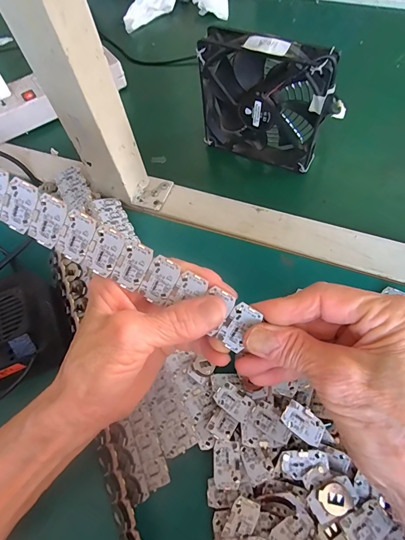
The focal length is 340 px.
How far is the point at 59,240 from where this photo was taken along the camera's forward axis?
0.19 m

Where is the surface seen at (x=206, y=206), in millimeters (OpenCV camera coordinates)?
(5, -65, 348)

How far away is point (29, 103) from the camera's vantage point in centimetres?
41.1

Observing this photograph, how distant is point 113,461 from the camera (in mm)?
233

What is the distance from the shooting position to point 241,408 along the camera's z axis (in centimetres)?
24.0

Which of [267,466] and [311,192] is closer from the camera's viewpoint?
[267,466]

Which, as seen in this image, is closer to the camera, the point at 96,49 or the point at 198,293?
the point at 198,293

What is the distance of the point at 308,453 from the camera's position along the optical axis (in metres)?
0.22

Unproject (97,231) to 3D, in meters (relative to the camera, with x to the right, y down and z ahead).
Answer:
(-0.059, -0.022, 0.189)

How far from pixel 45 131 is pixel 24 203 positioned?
31.0cm

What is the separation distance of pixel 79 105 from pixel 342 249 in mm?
253

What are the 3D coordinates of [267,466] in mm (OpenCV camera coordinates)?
(44, 131, 225)

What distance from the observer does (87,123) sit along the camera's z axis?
27.3 cm

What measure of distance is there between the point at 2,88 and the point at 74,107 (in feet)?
0.73

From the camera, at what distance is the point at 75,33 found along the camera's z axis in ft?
0.73

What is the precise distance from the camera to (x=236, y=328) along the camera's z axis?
0.20 m

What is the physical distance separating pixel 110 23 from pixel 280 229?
62.2 cm

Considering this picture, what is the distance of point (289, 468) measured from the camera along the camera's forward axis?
222mm

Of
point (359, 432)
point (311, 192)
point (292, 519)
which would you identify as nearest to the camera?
point (359, 432)

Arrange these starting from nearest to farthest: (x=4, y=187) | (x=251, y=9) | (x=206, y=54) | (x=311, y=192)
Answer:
1. (x=4, y=187)
2. (x=206, y=54)
3. (x=311, y=192)
4. (x=251, y=9)

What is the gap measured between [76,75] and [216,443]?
0.27 metres

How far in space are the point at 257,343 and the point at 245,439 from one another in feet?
0.30

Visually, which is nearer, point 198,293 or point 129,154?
point 198,293
